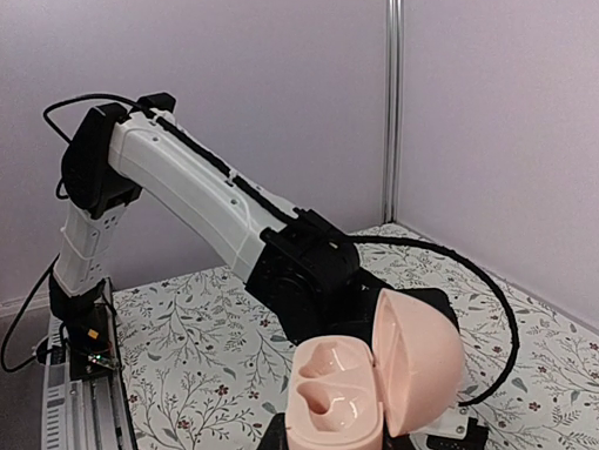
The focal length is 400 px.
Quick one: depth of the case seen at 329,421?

7.7 centimeters

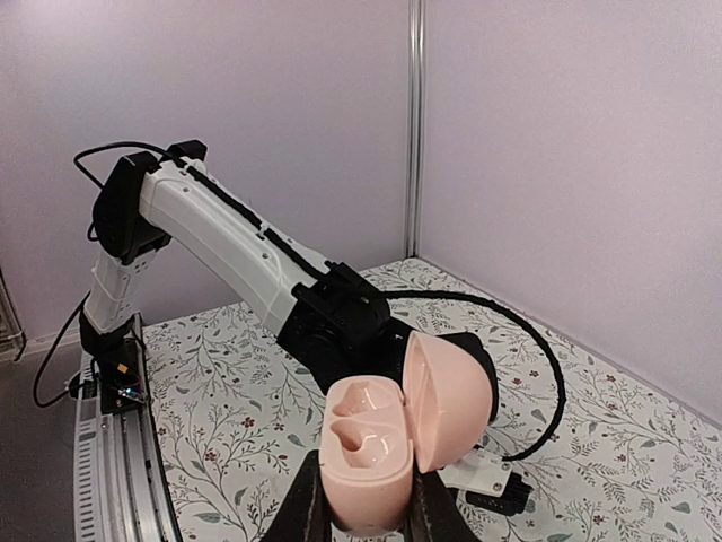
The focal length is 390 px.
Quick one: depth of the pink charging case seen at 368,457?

7.7 centimeters

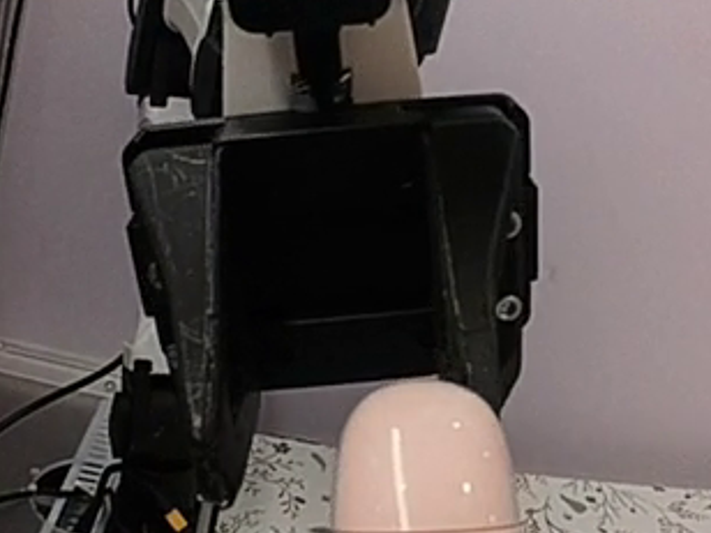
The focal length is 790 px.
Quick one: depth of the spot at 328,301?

19.6 centimeters

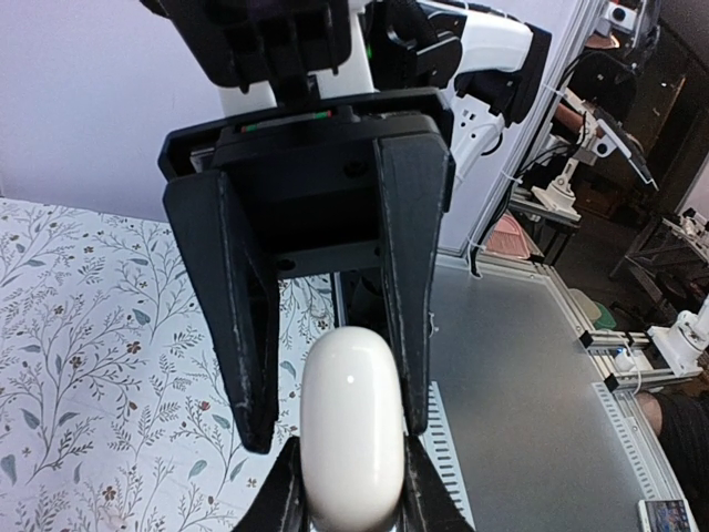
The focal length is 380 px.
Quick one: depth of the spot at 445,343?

55.4 centimeters

